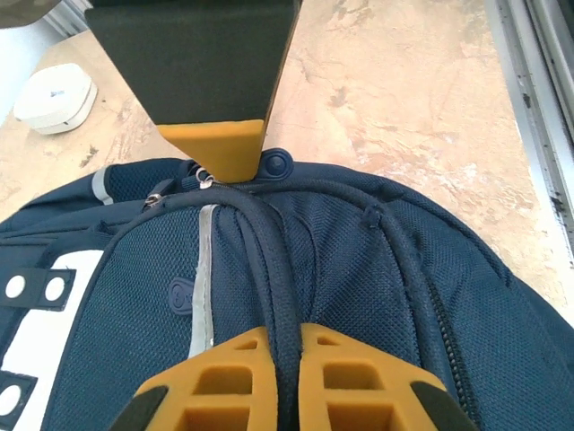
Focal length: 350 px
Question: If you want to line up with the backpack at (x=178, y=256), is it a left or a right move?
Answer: left

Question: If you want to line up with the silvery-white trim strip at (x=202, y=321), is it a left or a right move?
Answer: left

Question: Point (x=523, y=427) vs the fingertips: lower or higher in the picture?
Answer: lower

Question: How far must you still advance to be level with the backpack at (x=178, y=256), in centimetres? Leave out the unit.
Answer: 2.9

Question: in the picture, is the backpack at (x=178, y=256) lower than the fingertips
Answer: no

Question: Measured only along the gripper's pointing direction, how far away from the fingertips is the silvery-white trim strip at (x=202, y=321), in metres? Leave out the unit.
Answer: 0.012

